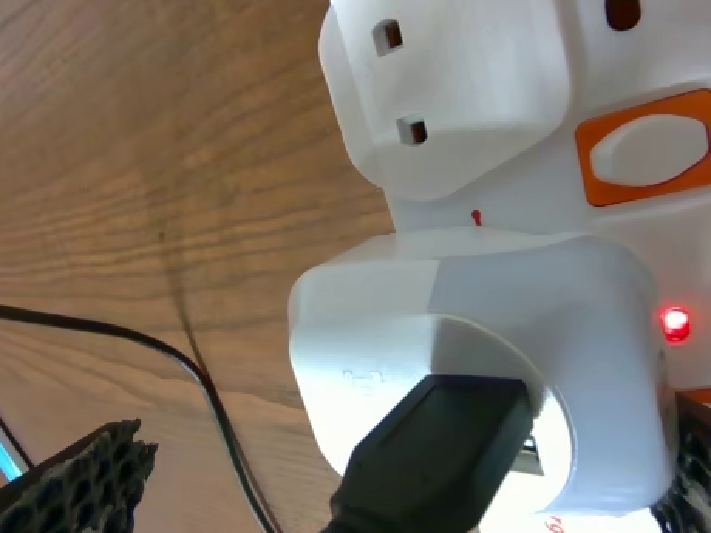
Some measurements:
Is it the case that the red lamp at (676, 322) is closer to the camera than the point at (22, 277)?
yep
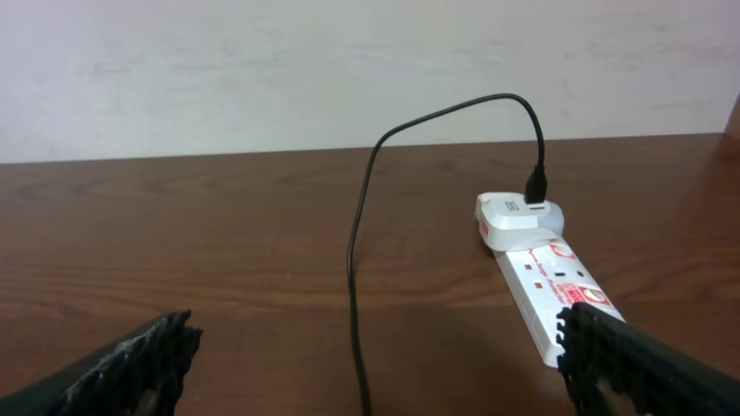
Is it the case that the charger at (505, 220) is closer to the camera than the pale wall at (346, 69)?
yep
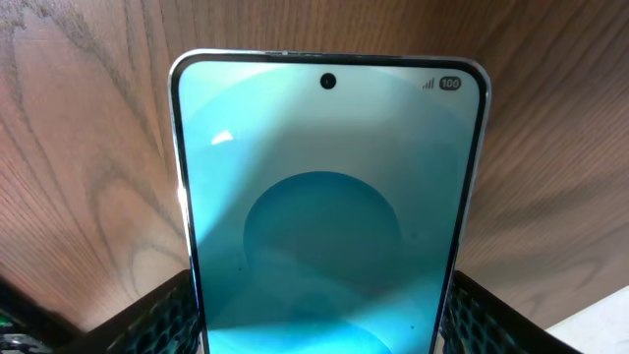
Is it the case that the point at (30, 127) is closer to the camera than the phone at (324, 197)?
nope
